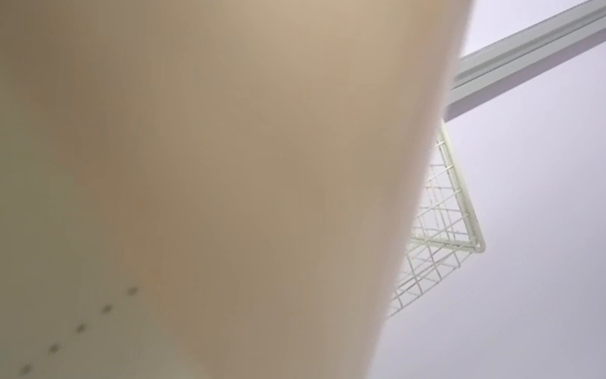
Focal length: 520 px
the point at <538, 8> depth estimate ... 51.0cm.
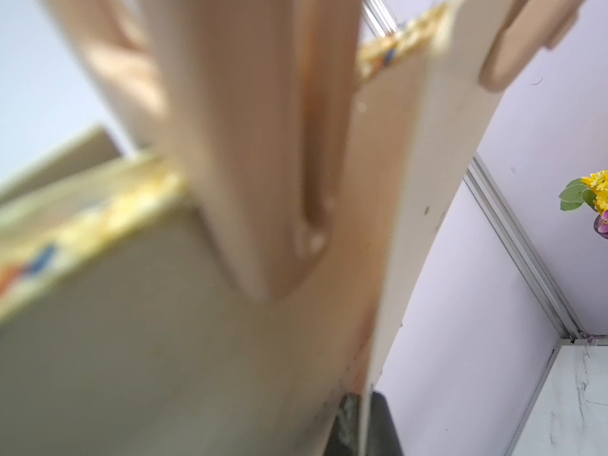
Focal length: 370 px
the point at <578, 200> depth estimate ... 39.9cm.
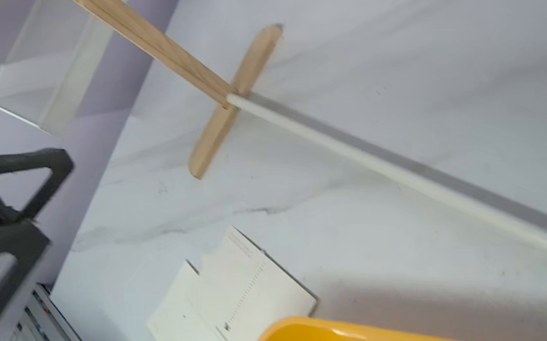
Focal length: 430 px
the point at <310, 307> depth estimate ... 44.7cm.
